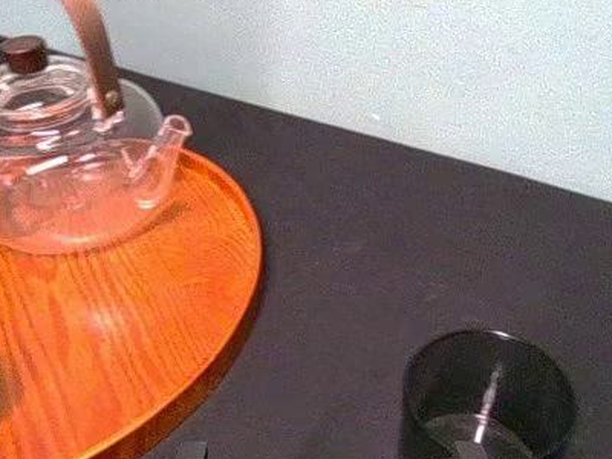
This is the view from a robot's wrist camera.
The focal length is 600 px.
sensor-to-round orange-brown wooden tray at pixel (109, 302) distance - 0.36 m
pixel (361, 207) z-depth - 0.42 m
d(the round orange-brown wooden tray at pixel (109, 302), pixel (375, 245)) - 0.17 m
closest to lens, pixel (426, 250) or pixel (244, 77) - pixel (426, 250)
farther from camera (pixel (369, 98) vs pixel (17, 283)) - pixel (369, 98)
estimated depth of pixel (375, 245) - 0.39 m
